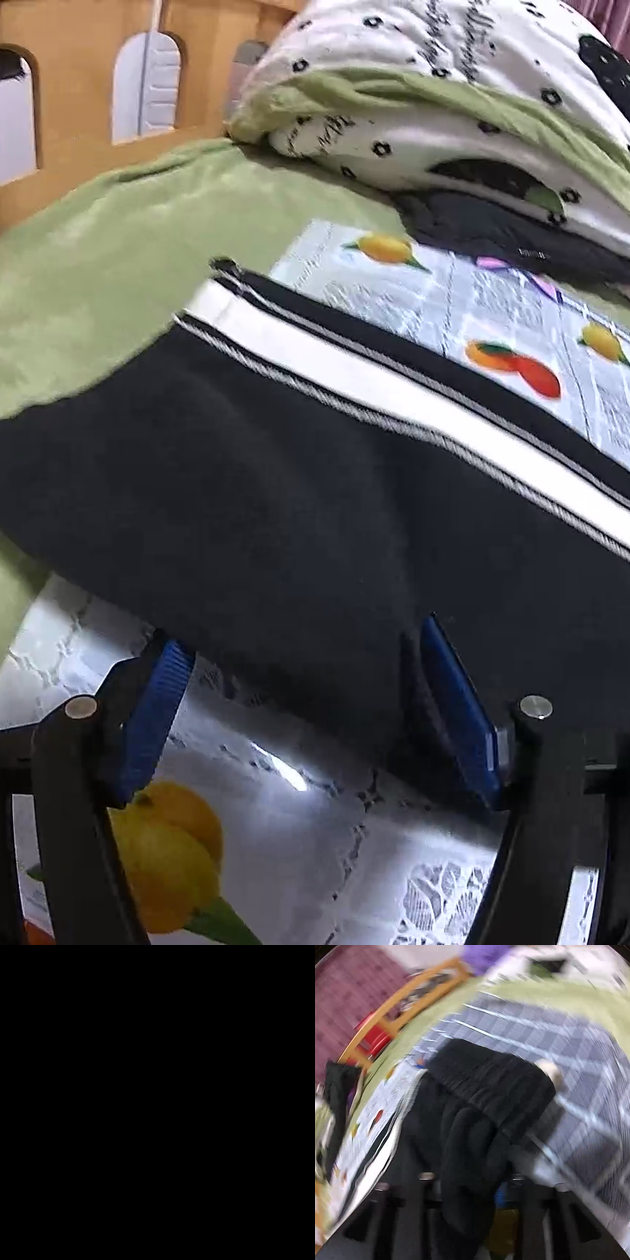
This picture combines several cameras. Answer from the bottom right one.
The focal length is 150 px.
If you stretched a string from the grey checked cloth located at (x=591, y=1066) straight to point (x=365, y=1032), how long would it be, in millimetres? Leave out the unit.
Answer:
1058
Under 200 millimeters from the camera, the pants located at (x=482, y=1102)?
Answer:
yes
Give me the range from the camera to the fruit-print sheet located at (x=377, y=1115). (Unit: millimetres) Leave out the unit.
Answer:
327
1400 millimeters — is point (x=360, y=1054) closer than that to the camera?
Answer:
yes
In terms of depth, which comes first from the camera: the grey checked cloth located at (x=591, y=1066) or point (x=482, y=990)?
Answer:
grey checked cloth located at (x=591, y=1066)
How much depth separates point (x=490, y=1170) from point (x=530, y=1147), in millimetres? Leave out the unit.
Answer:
22
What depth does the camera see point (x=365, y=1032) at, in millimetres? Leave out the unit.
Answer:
687
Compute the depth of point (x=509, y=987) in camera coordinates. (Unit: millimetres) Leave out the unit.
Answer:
388
